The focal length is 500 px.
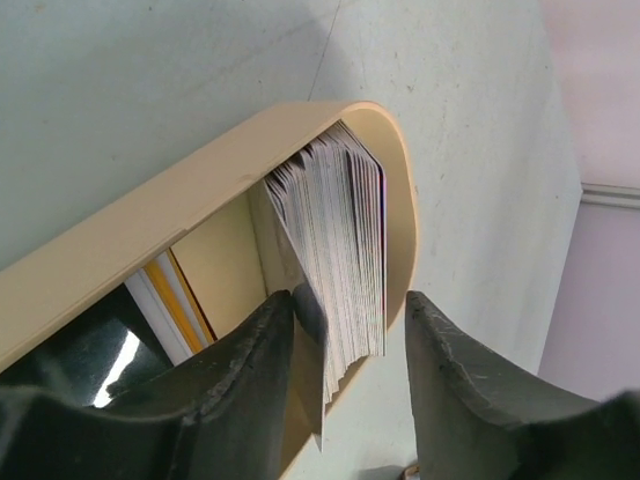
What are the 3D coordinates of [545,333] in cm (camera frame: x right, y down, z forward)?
(34.0, 14.1, 72.4)

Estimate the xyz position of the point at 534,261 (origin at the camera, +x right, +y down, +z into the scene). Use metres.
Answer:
(0.264, 0.027, 0.595)

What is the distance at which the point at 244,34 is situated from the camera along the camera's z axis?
181mm

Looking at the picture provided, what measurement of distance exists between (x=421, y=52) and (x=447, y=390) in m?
0.250

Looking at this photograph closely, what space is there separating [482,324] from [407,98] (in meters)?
0.266

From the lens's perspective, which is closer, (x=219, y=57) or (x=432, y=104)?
(x=219, y=57)

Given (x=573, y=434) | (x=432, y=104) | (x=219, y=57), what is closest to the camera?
(x=573, y=434)

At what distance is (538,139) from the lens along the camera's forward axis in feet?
1.689

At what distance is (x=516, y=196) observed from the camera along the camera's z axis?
487mm

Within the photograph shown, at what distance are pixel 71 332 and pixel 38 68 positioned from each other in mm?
68

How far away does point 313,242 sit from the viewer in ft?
0.476

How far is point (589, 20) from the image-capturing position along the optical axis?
0.449m

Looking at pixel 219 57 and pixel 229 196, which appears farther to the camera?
pixel 219 57

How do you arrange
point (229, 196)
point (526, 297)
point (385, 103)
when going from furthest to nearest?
1. point (526, 297)
2. point (385, 103)
3. point (229, 196)

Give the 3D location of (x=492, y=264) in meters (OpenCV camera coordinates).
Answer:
(0.164, 0.023, 0.460)

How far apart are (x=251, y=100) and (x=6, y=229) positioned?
0.308 ft

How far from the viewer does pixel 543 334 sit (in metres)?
0.716

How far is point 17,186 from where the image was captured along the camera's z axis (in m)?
0.132

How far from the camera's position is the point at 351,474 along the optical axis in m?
0.303

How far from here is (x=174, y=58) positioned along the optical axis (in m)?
0.161

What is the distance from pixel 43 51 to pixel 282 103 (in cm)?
8.0

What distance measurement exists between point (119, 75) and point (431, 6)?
20.6cm

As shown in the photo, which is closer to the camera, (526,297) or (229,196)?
(229,196)
